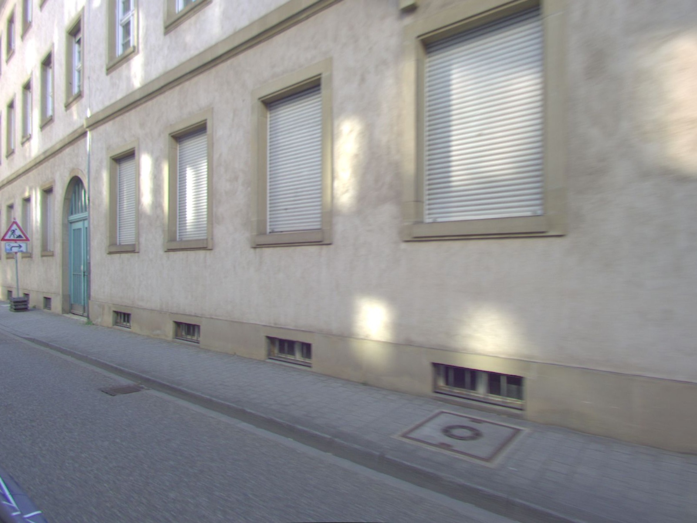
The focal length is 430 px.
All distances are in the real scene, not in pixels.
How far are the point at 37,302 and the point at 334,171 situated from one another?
46.5ft

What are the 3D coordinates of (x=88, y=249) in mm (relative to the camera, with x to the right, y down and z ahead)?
(-7297, -328, 12094)

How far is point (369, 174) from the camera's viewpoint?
17.2ft

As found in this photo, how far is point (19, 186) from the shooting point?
661 inches

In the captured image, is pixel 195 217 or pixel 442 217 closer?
pixel 442 217

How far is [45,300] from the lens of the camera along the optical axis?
14498 mm

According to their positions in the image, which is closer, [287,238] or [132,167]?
[287,238]

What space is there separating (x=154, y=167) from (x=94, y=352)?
4984mm

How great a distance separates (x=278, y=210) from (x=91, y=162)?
7.09 metres

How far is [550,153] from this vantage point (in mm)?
4148

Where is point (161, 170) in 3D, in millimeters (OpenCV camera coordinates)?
(-3689, -1762, 8553)

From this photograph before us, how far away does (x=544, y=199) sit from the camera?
421 cm

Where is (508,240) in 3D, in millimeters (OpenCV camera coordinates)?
(1555, -198, 4238)

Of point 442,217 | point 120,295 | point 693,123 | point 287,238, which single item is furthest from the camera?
point 120,295

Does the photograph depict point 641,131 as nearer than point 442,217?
Yes

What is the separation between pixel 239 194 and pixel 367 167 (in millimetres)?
2569

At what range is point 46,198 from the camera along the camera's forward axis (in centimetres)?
1467

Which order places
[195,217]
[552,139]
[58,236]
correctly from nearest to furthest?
[552,139]
[195,217]
[58,236]

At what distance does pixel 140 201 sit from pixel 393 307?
21.8 feet

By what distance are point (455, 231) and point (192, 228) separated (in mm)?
5431

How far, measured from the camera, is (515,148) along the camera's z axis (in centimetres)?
434

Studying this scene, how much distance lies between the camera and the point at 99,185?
10.5 metres

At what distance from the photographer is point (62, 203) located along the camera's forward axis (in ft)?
42.4
